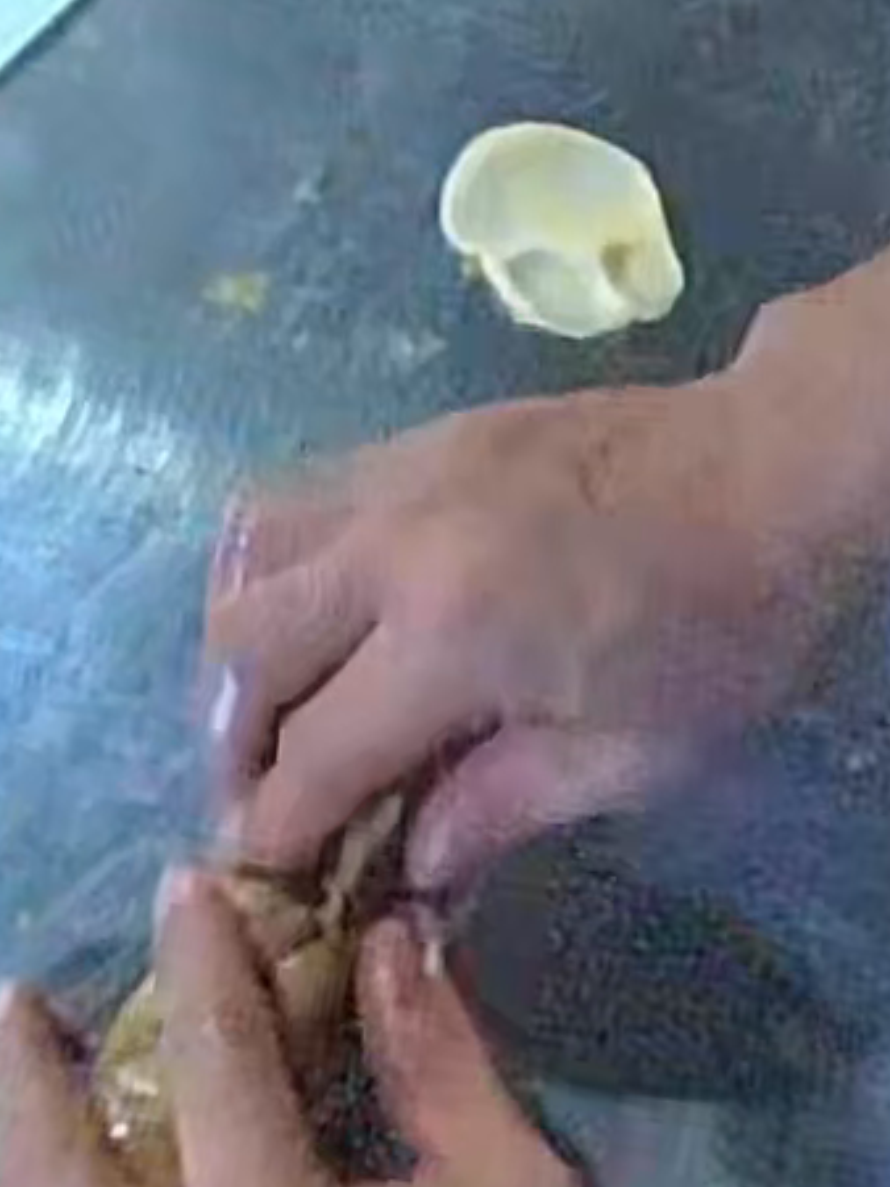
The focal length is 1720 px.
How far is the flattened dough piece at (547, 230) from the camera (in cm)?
46.5
